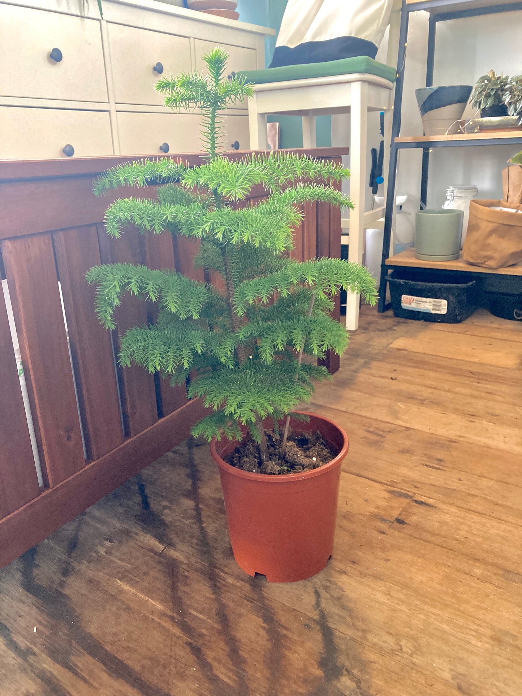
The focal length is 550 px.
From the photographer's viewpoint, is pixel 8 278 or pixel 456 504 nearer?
pixel 8 278

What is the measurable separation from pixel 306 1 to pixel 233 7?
0.41 m

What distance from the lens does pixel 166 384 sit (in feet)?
3.98

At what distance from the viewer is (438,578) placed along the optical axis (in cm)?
90

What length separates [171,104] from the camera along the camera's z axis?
809 millimetres

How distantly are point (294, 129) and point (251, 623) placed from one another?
2.41m

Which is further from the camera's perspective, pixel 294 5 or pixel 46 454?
pixel 294 5

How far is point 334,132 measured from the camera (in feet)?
8.57

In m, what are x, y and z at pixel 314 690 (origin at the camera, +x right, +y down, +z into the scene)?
(0.07, 0.45, 0.71)

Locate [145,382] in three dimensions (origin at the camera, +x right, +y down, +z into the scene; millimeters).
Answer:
(-242, 73, 1146)

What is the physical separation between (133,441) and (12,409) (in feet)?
1.06

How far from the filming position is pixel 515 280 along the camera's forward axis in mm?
2010

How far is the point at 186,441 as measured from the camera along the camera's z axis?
135cm

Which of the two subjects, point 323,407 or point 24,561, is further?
point 323,407

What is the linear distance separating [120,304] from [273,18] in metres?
2.24

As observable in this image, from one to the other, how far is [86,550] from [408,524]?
1.96 feet

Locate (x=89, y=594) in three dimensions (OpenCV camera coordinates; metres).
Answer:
(-0.28, 0.40, 0.89)

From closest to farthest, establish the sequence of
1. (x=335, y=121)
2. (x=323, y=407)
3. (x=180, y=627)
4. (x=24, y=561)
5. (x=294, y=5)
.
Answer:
(x=180, y=627)
(x=24, y=561)
(x=323, y=407)
(x=294, y=5)
(x=335, y=121)

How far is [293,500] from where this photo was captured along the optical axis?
2.74 ft

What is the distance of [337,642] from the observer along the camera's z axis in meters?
0.79

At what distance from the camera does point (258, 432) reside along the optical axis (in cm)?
86

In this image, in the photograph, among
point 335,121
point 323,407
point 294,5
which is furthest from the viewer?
point 335,121

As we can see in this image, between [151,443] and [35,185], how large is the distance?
598mm
